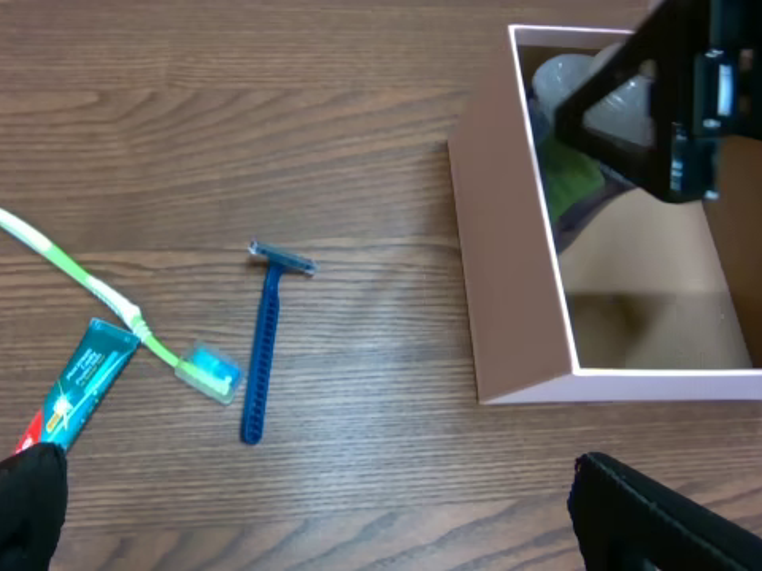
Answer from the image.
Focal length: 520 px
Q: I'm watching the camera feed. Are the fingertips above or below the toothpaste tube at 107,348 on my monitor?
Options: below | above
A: below
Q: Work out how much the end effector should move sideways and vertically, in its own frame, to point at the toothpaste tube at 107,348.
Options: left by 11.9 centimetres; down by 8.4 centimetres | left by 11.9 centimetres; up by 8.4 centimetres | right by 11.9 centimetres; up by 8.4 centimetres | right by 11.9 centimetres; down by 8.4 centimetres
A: left by 11.9 centimetres; down by 8.4 centimetres
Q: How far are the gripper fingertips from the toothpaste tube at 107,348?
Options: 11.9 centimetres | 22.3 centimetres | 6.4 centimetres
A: 22.3 centimetres
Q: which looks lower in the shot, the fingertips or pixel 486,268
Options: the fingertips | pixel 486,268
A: the fingertips
